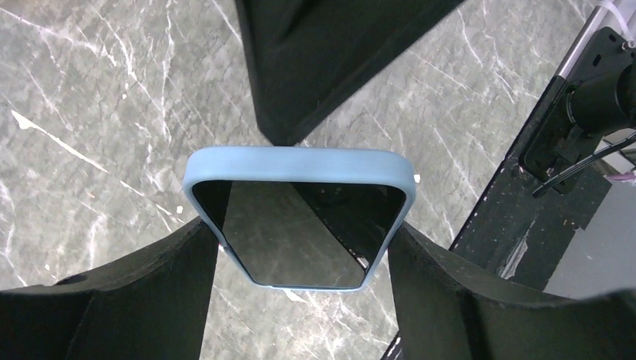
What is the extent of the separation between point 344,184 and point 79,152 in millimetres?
318

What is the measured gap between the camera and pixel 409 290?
0.11 m

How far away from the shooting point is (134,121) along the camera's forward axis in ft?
1.06

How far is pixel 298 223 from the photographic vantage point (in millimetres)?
125

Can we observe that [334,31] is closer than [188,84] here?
Yes

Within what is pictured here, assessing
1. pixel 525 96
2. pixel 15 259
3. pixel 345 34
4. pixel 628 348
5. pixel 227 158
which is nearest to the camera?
pixel 628 348

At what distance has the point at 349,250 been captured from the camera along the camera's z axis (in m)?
0.14

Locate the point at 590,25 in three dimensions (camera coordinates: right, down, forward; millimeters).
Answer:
(325, -184, 391)

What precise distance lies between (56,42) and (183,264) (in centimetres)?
33.7

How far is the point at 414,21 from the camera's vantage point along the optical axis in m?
0.07

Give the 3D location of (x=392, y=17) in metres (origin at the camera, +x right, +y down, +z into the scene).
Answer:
(0.016, -0.035, 0.071)

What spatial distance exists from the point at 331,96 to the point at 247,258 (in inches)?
3.92

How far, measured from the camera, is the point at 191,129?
328 millimetres

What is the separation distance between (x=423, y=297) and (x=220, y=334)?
28.3 cm

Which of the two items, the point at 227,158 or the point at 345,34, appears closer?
the point at 345,34

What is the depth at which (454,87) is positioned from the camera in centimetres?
36.7

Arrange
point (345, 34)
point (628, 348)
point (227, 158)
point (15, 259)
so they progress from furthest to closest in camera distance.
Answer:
1. point (15, 259)
2. point (227, 158)
3. point (345, 34)
4. point (628, 348)

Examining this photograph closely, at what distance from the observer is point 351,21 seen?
7.6cm

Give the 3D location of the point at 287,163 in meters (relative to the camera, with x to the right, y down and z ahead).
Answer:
(-0.009, -0.005, 0.097)

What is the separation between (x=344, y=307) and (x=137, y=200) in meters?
0.23

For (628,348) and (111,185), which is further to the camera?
(111,185)

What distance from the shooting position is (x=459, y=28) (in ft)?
1.22

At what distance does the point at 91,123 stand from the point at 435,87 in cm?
35.2
